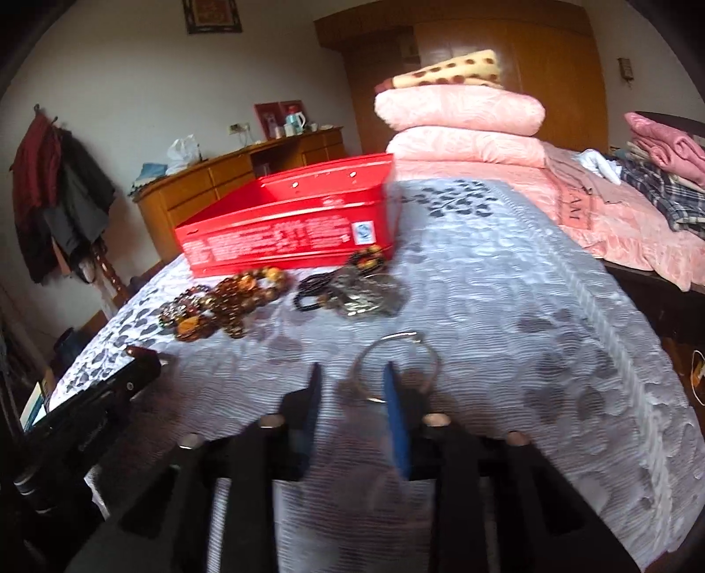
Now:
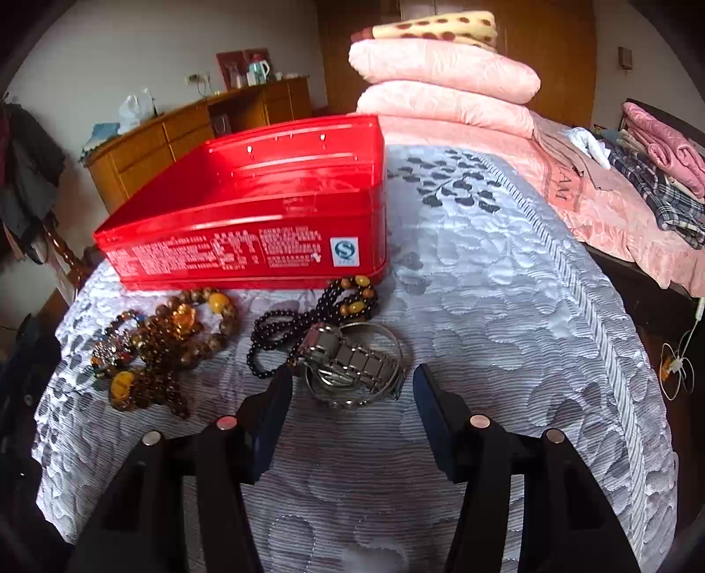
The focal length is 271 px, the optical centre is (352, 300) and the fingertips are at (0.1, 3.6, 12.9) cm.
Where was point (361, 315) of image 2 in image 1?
[373, 270]
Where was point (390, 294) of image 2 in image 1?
[397, 264]
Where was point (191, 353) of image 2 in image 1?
[251, 299]
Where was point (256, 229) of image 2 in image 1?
[304, 219]
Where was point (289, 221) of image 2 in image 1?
[326, 212]
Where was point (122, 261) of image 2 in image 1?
[196, 250]
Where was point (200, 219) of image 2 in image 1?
[267, 212]
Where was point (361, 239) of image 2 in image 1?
[375, 222]
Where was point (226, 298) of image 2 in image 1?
[280, 270]
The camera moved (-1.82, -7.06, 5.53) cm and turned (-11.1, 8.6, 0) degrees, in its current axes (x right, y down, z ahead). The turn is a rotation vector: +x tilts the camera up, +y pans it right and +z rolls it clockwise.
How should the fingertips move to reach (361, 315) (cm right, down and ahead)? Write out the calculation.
Match in image 1: (373, 270)
Lens distortion: small
With the camera's turn undone = (373, 270) rotated by (11.1, -8.6, 0) degrees = (332, 215)
Shift in y = 215 - 315 = -100 px
Pixels from centre = 215 - 300 = -85 px
Depth = (focal length × move down - pixels from centre × move ahead) / shift = (271 × (-7.06) - (-85) × 5.53) / (-100) = (-1913.26 - (-470.05)) / (-100) = -1443.21 / (-100) = 14.4 cm
Right of the camera = (x - centre x) × depth / focal length = (361 - 352) × 14.4 / 271 = 0.5 cm
Down from the camera = (y - centre y) × depth / focal length = (315 - 300) × 14.4 / 271 = 0.8 cm
Offset = (right, down, depth) - fingertips = (0.5, 0.8, 14.4) - (0.1, 3.6, 12.9) = (0.4, -2.8, 1.5) cm
If I closed now, would that point be between the fingertips? no
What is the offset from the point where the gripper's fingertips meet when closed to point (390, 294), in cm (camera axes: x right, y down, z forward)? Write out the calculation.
Match in image 1: (397, 264)
Lens distortion: small
With the camera's turn undone = (397, 264) rotated by (11.1, -8.6, 0) degrees = (357, 209)
Shift in y = 209 - 294 = -85 px
Pixels from centre = 209 - 300 = -91 px
Depth = (focal length × move down - pixels from centre × move ahead) / shift = (271 × (-7.06) - (-91) × 5.53) / (-85) = (-1913.26 - (-503.23)) / (-85) = -1410.03 / (-85) = 16.6 cm
Right of the camera = (x - centre x) × depth / focal length = (390 - 352) × 16.6 / 271 = 2.3 cm
Down from the camera = (y - centre y) × depth / focal length = (294 - 300) × 16.6 / 271 = -0.4 cm
Offset = (right, down, depth) - fingertips = (2.3, -0.4, 16.6) - (0.1, 3.6, 12.9) = (2.2, -4.0, 3.7) cm
If I closed now, would that point be between the fingertips? no
